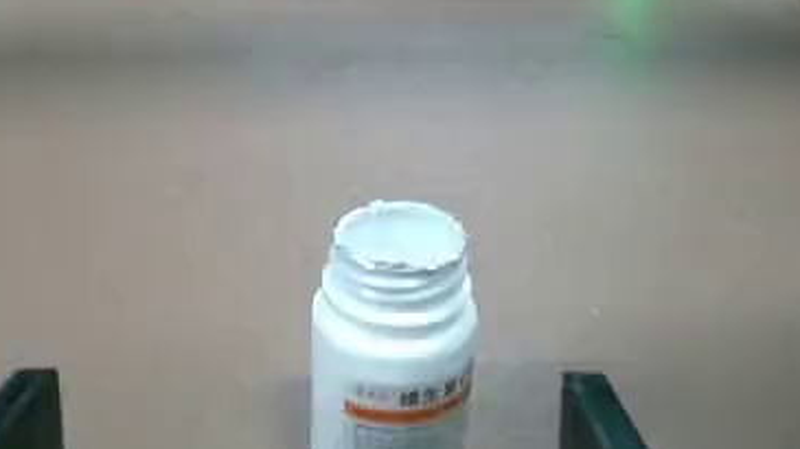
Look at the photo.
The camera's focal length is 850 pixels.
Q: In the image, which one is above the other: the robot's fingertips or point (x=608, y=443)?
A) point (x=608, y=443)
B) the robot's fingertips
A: B
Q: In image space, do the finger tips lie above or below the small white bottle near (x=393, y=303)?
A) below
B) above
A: A
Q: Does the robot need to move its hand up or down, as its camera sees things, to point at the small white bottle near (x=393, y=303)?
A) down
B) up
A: B
